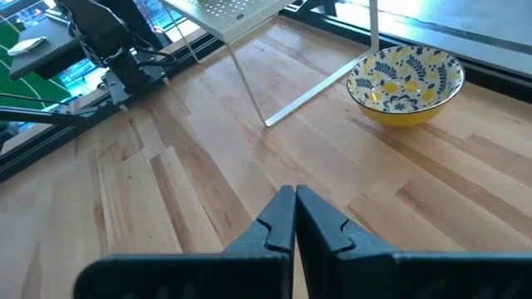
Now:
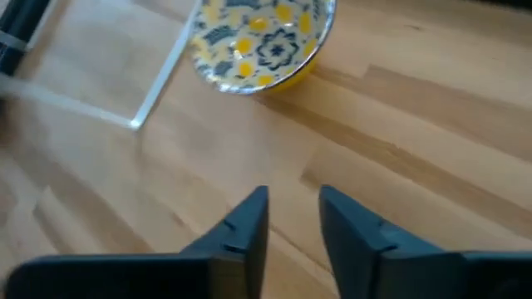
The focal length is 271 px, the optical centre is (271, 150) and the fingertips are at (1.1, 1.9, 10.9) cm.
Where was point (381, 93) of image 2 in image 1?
[479, 153]
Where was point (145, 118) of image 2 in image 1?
[276, 122]
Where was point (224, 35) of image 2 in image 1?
[365, 85]
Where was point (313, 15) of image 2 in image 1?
[437, 91]
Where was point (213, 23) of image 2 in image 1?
[363, 75]
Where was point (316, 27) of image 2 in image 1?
[437, 98]
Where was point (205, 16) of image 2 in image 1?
[361, 68]
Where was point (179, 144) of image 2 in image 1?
[298, 146]
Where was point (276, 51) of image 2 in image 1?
[398, 107]
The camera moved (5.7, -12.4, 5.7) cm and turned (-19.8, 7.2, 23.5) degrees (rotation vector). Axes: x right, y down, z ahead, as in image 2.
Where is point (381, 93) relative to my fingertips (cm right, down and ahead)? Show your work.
Match in image 1: (479, 153)
Lens distortion: small
Without the rotation = (479, 153) rotated by (19.8, -7.2, -23.5) degrees = (414, -19)
Shift in y = -19 - 93 = -112 px
Pixels from centre = -19 - 150 = -169 px
Depth = (focal length * move down - pixels from centre * move ahead) / shift = (271 * (-12.4) - (-169) * 5.7) / (-112) = (-3360.4 - (-963.3)) / (-112) = -2397.1 / (-112) = 21.4 cm
Right of the camera = (x - centre x) * depth / focal length = (381 - 271) * 21.4 / 271 = 8.7 cm
Down from the camera = (y - centre y) * depth / focal length = (93 - 150) * 21.4 / 271 = -4.5 cm
From the fingertips = (right, down, depth) - fingertips = (8.7, -4.5, 21.4) - (1.1, 1.9, 10.9) = (7.6, -6.4, 10.5) cm
Would closing now pinch that exact spot? no
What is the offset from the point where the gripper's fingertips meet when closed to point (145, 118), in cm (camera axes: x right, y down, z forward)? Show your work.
Match in image 1: (276, 122)
Lens distortion: small
Without the rotation = (276, 122) rotated by (19.8, -7.2, -23.5) degrees = (208, 29)
Shift in y = 29 - 118 = -89 px
Pixels from centre = 29 - 150 = -121 px
Depth = (focal length * move down - pixels from centre * move ahead) / shift = (271 * (-12.4) - (-121) * 5.7) / (-89) = (-3360.4 - (-689.7)) / (-89) = -2670.7 / (-89) = 30.0 cm
Right of the camera = (x - centre x) * depth / focal length = (145 - 271) * 30.0 / 271 = -13.9 cm
Down from the camera = (y - centre y) * depth / focal length = (118 - 150) * 30.0 / 271 = -3.5 cm
From the fingertips = (right, down, depth) - fingertips = (-13.9, -3.5, 30.0) - (1.1, 1.9, 10.9) = (-15.0, -5.4, 19.1) cm
Would closing now pinch that exact spot? no
